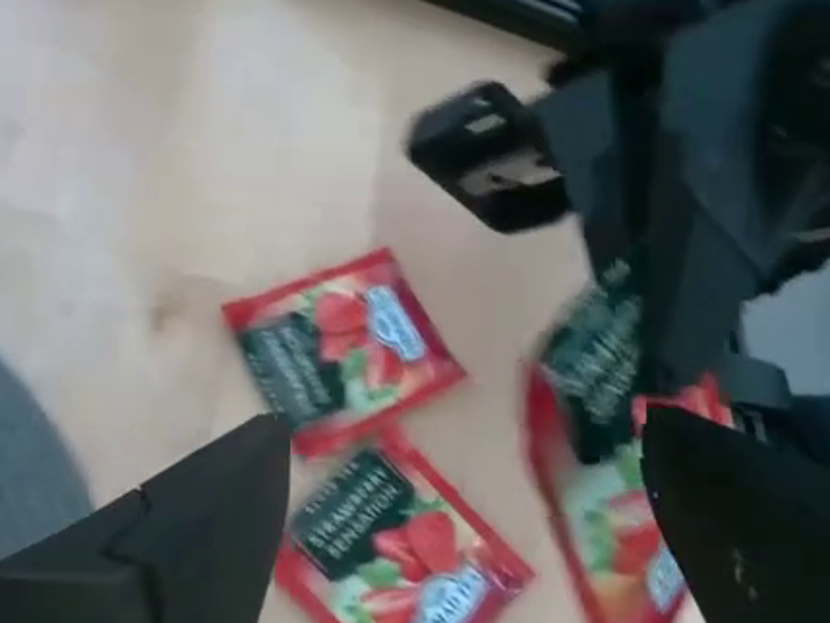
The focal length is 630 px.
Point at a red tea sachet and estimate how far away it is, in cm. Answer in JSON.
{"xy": [341, 339], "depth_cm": 23.8}
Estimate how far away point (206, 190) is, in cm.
25.2
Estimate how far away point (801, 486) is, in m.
0.072
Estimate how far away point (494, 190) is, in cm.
21.9
